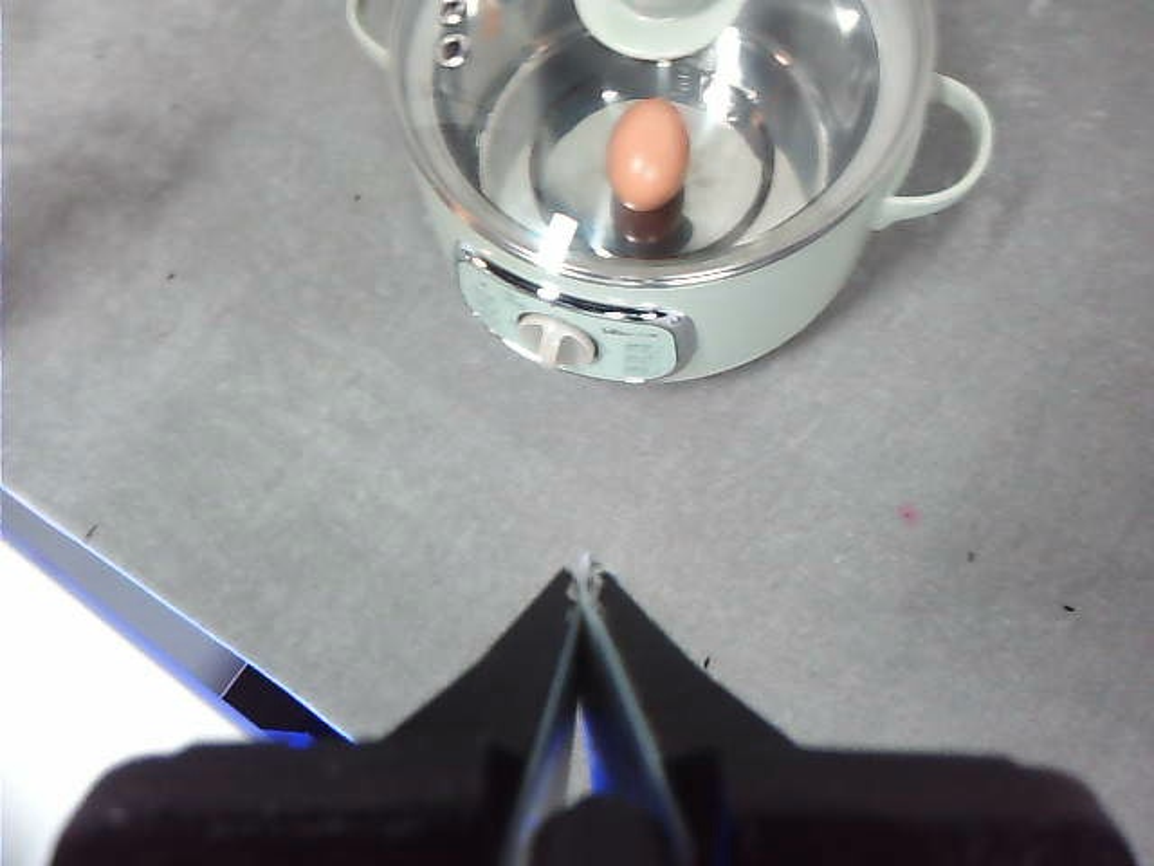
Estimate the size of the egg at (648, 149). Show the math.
True size ≈ 5.4 cm
Edge pixels: (648, 100), (648, 210)
Apparent size = 210 - 100 = 110 px
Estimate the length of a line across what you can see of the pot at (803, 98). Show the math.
True size ≈ 23.7 cm
Edge pixels: (424, 191), (969, 191)
Apparent size = 969 - 424 = 545 px
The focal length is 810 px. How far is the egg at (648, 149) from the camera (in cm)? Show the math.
Depth = focal length × true size / apparent size = 810 × 5.4 / 110 = 39.8 cm
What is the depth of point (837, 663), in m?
0.415
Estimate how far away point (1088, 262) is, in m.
0.465
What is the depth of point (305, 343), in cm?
48.3
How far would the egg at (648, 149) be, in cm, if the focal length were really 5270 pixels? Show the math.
Depth = focal length × true size / apparent size = 5270 × 5.4 / 110 = 258.7 cm
